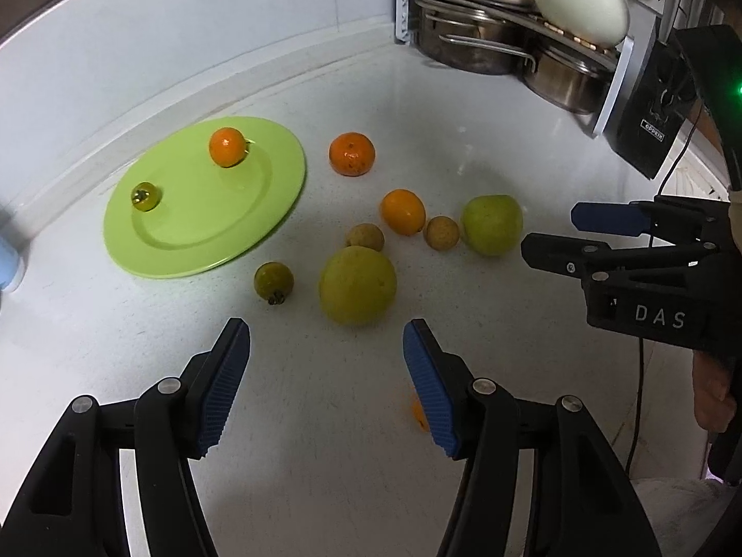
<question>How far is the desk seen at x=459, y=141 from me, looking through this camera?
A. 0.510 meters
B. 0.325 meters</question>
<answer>B</answer>
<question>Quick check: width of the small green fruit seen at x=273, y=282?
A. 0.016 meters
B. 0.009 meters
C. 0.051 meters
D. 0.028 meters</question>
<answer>D</answer>
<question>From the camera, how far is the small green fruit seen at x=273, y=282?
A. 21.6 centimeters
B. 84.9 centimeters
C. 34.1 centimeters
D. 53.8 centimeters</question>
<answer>A</answer>
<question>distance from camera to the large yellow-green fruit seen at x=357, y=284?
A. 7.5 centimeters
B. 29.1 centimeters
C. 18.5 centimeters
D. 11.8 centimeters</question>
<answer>C</answer>
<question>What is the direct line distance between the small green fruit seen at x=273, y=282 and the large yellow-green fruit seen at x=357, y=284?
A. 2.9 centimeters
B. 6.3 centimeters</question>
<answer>B</answer>
